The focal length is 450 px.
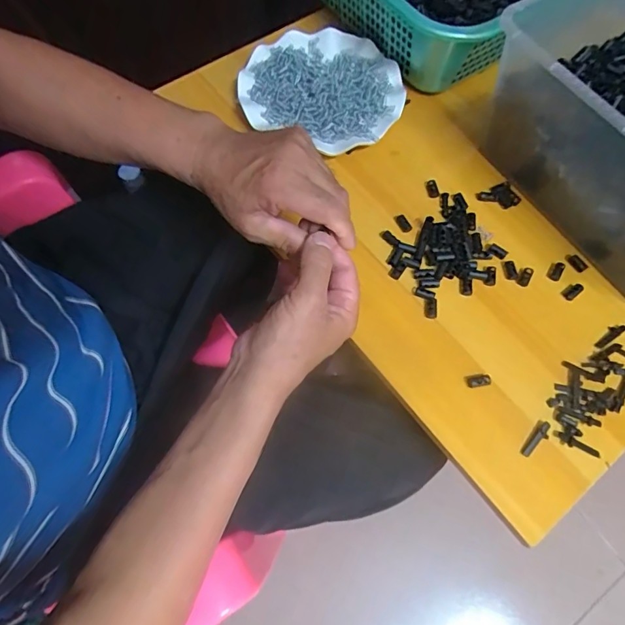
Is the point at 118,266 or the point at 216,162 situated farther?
the point at 118,266

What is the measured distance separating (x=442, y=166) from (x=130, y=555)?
17.85 inches

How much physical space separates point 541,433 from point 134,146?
0.411 m

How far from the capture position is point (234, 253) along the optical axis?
1.789 feet

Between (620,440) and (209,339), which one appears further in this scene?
(209,339)

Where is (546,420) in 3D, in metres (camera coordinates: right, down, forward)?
(0.203, 0.094, 0.390)

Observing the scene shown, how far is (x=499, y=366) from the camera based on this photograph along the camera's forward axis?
0.409 m

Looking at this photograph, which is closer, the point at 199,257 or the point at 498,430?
the point at 498,430

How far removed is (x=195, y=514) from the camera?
0.957 feet

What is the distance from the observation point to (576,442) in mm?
381

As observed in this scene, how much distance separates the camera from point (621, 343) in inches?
16.48

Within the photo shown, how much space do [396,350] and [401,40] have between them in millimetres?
340

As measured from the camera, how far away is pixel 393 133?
0.512m

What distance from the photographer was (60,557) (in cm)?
41.0

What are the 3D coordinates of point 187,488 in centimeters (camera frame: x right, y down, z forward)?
(-8.2, 11.6, 29.7)

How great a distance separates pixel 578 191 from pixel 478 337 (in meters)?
0.166

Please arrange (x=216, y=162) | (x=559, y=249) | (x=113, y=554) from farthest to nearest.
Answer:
(x=559, y=249)
(x=216, y=162)
(x=113, y=554)

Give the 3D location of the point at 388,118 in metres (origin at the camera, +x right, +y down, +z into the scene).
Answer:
(0.083, -0.213, 0.494)

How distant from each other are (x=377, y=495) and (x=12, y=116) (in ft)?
1.526

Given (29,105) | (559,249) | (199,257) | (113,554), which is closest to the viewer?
(113,554)

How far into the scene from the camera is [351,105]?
496 millimetres

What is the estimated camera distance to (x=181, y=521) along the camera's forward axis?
292 mm

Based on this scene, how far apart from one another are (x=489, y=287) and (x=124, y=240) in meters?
0.396
